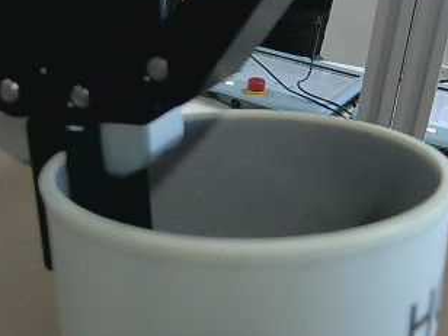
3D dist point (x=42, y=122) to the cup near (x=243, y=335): 7.1 cm
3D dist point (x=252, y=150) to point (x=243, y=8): 7.6 cm
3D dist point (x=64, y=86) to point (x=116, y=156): 1.9 cm
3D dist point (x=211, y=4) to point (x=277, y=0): 1.3 cm
